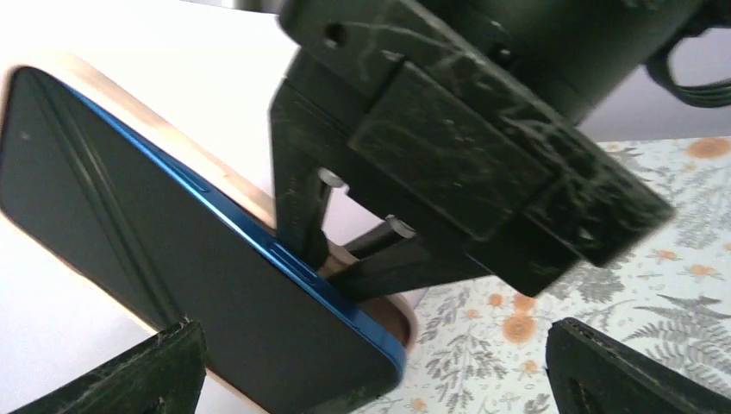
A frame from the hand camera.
- Do you need to move left to be aligned with the floral cloth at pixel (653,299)? (yes/no)
- No.
- how far in front of the tool tip is the blue phone, along the approach
(Unit: mm)
- About 36 millimeters.
- Which way to the blue phone from the tool tip, left or right?
- Left.
- Suppose you drive the end effector forward by 100 millimeters. Would you still come up short of the floral cloth? (yes/no)
- Yes.
